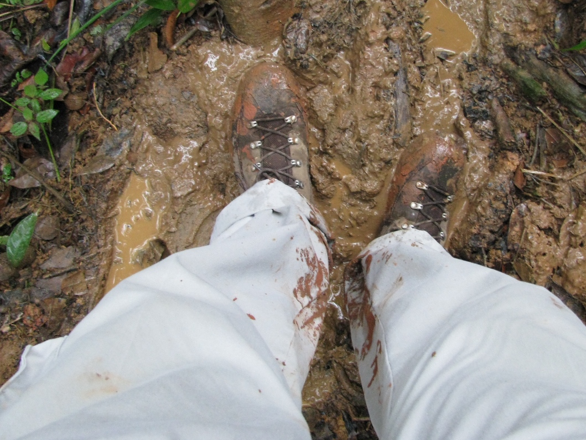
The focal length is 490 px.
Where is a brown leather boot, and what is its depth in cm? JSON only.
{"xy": [270, 129], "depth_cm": 73.8}
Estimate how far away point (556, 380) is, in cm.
39.3
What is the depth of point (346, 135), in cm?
72.3
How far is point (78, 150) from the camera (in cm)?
70.4
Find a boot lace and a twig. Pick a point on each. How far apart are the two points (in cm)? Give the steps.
Boot lace: pixel (275, 149), depth ~ 73.6 cm
Twig: pixel (566, 135), depth ~ 68.7 cm
Offset across the image ~ 41.3 cm
Depth offset = 73.6 - 68.7 = 4.9 cm
Total distance = sqrt(offset across the image**2 + depth offset**2) = sqrt(41.3**2 + 4.9**2) = 41.6 cm
